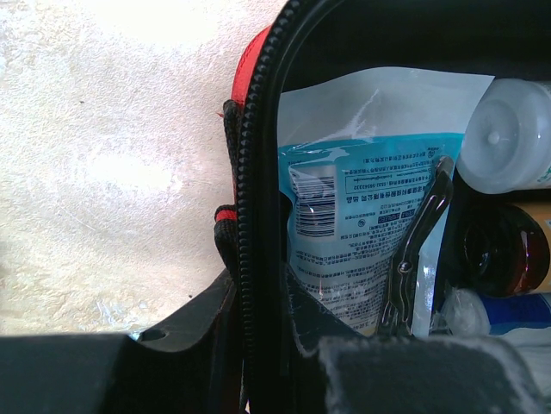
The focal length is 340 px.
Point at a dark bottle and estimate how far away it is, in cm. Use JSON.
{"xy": [499, 250], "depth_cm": 15.4}
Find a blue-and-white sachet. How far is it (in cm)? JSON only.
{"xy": [353, 216], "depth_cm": 14.3}
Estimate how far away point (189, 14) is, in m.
0.134
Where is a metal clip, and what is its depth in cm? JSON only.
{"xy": [419, 246], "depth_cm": 15.7}
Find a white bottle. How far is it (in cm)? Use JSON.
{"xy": [508, 134], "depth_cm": 14.1}
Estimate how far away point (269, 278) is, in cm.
10.0
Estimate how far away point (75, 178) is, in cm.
15.0
